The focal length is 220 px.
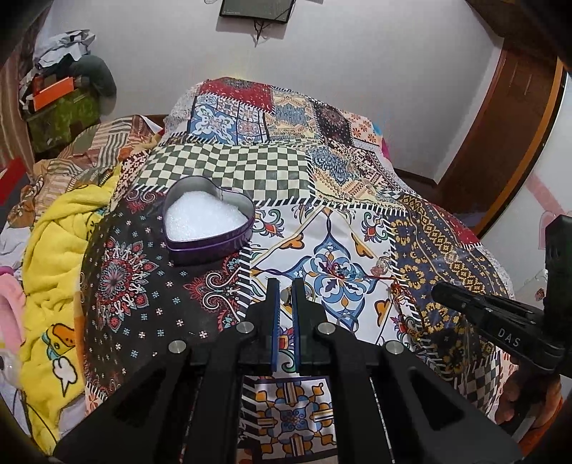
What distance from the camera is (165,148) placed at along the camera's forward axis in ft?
0.941

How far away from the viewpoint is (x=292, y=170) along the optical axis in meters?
0.294

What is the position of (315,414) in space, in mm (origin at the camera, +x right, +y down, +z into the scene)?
(21, 138, 121)

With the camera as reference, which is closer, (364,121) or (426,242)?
(426,242)

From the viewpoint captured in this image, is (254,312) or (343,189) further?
(343,189)

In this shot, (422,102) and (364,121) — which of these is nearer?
(364,121)

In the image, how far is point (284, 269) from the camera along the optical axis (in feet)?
0.721

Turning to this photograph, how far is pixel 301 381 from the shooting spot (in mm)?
141

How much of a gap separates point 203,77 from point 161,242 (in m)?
1.358

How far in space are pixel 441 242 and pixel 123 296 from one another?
414mm

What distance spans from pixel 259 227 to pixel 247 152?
5.17 inches

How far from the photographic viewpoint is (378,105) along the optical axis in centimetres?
136.8

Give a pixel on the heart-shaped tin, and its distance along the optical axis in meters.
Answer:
[209, 222], 0.214 meters

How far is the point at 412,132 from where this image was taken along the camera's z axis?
1.560 m

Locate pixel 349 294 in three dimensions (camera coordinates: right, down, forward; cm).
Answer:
(6.5, 6.8, 21.6)

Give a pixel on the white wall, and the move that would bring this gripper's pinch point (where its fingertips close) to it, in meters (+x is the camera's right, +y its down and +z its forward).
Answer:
(357, 71), offset (0.482, -1.121, 1.029)

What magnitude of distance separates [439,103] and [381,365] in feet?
6.999

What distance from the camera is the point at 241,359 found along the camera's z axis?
0.067 m

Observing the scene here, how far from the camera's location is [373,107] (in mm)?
1382
